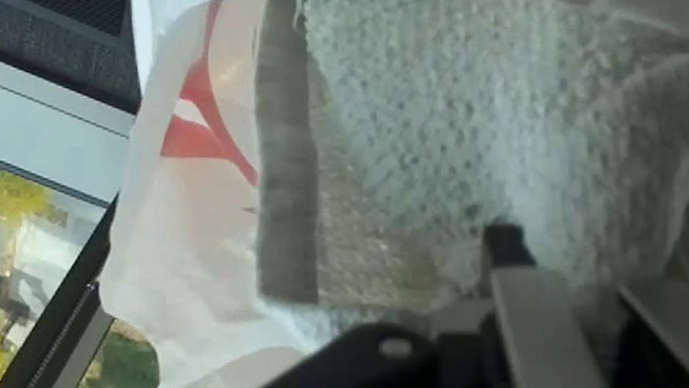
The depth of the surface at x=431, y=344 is 12.2 centimetres.
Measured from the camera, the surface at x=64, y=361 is 116.1 centimetres away.
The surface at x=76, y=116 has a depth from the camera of 153.3 centimetres.
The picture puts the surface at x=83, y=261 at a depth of 126.7 centimetres.
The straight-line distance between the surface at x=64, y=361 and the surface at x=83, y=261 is 15.9 centimetres.
